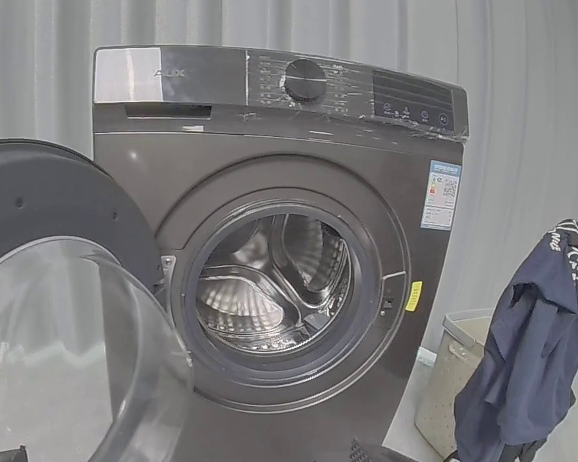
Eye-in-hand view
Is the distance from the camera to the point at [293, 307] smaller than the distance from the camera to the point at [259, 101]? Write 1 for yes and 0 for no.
0
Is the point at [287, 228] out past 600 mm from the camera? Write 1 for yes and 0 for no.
1
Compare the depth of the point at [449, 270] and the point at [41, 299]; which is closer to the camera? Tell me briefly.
Should be the point at [41, 299].
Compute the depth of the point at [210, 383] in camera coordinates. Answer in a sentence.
It's about 565 mm away.
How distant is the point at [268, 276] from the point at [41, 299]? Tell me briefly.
Approximately 651 mm.
